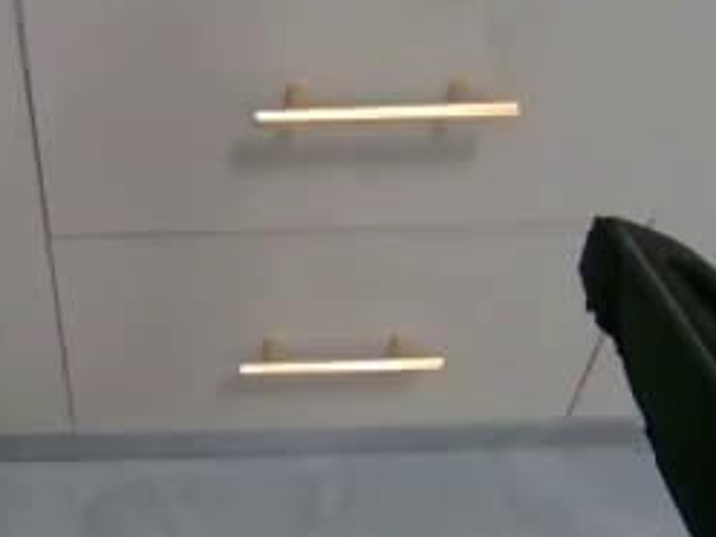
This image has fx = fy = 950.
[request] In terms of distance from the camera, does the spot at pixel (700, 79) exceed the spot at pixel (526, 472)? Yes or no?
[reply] No.
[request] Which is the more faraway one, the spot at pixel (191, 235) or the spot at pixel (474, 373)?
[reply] The spot at pixel (474, 373).
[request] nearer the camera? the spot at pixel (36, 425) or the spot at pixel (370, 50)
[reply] The spot at pixel (370, 50).
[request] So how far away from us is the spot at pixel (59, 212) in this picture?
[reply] 0.617 meters.
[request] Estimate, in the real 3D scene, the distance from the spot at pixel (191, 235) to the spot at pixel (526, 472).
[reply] 0.394 meters.
